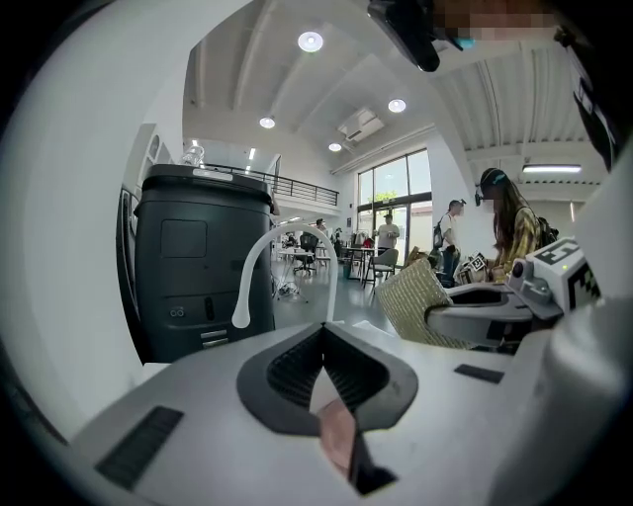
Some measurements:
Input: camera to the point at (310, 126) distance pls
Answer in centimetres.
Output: around 446.1 centimetres
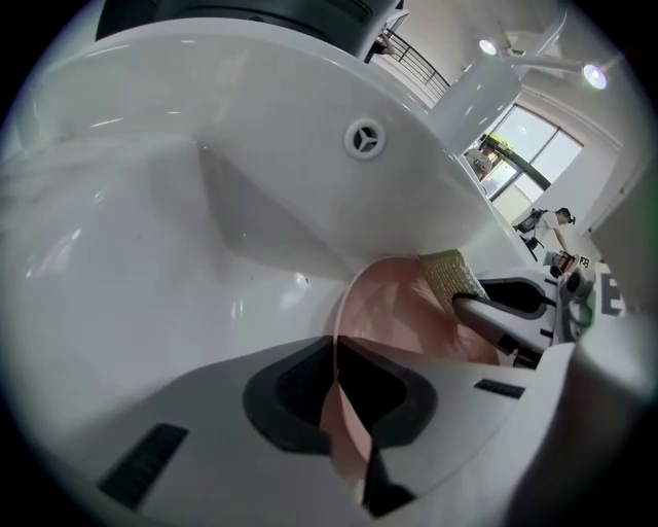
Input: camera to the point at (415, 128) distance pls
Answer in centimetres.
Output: around 8.3 centimetres
